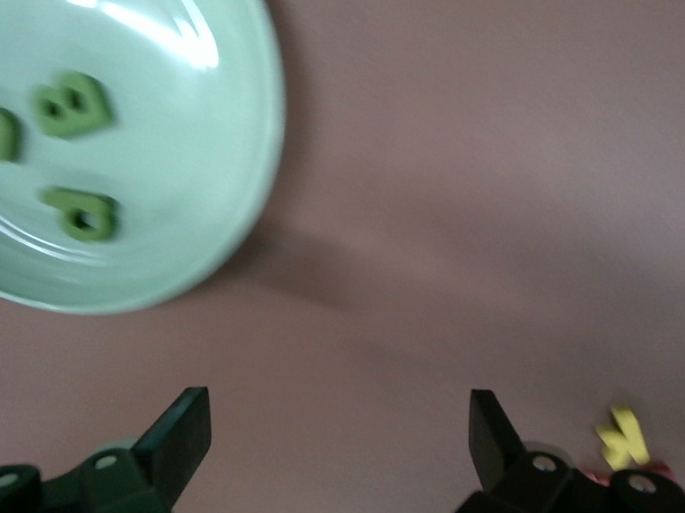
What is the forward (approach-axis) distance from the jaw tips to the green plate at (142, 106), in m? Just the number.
0.051
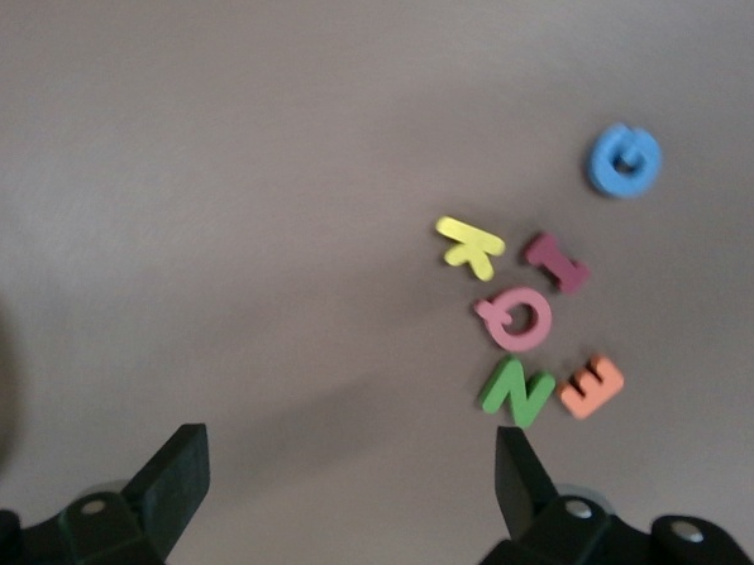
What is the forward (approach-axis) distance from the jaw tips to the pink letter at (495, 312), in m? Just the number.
0.082
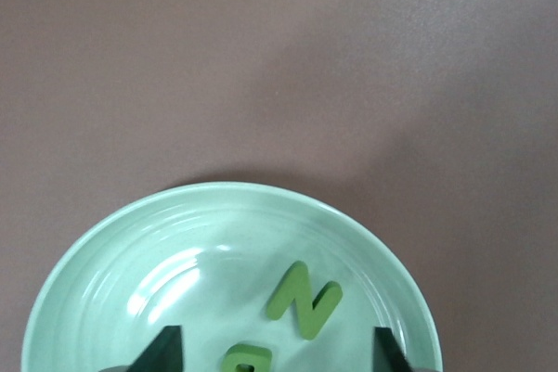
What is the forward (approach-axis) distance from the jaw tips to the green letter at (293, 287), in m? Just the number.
0.020
